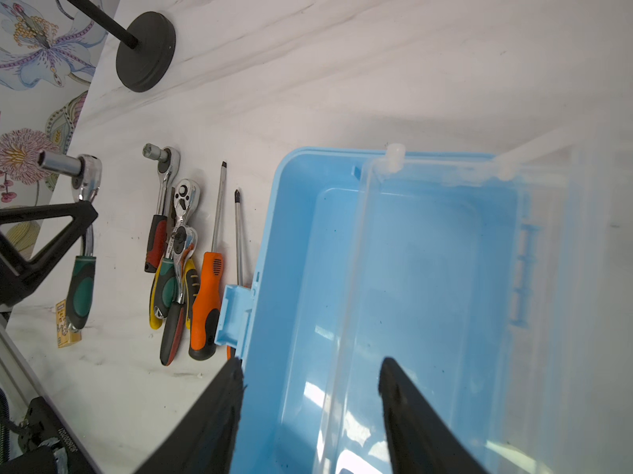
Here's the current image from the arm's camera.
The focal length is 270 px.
Input: If a hand at the photo's centre reaches for the yellow-handled pliers at <190, 287>, does it go right or left?
Output: left
Input: Would the yellow-handled pliers at <190, 287> be left of centre in a horizontally flipped copy of this image?
Output: no
